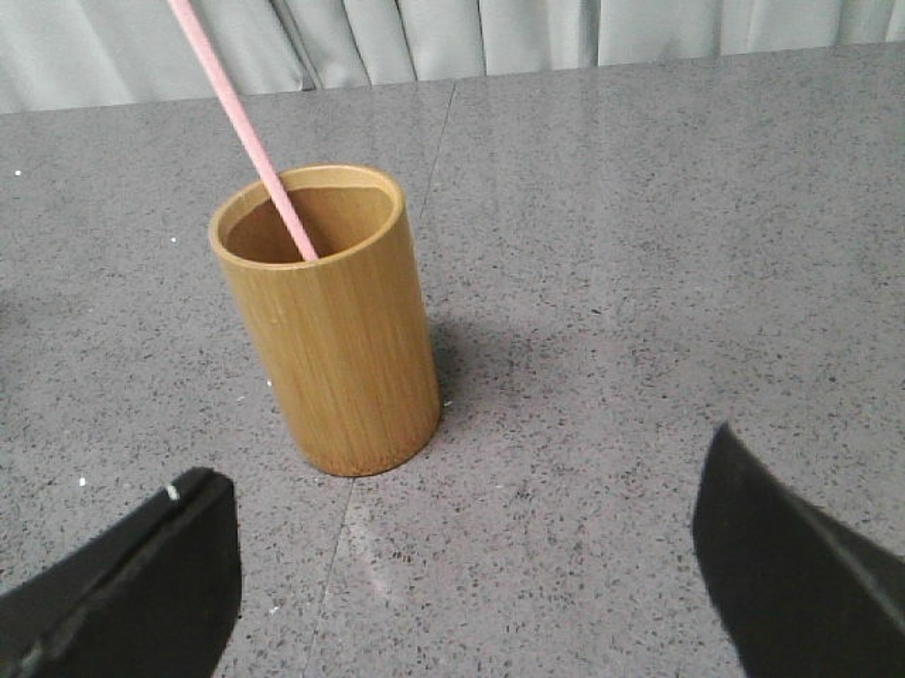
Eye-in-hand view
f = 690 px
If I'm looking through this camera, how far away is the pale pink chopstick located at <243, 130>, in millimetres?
Somewhere near 303 millimetres.

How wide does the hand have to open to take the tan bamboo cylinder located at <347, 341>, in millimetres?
Somewhere near 74 millimetres.

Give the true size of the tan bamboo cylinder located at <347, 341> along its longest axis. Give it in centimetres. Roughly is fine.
I'd say 15 centimetres.

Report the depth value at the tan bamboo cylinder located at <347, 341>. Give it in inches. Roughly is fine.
About 11 inches from the camera.

